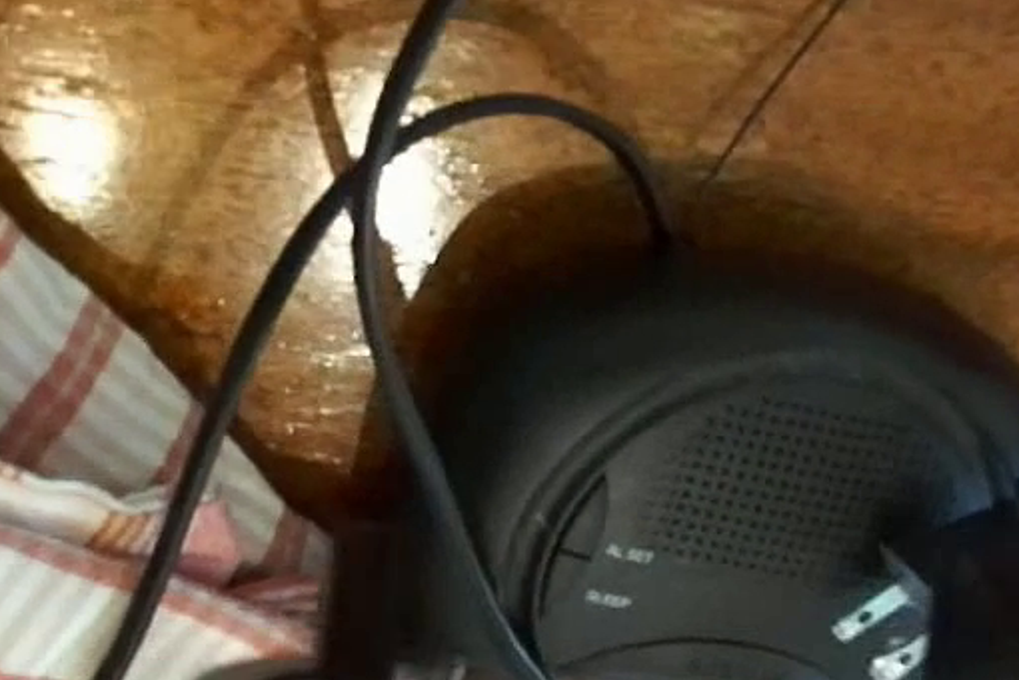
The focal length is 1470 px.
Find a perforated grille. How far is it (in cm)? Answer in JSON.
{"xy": [804, 475], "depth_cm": 27.1}
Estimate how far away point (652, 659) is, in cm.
28.7
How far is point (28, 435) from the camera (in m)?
0.276
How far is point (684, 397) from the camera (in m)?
0.263
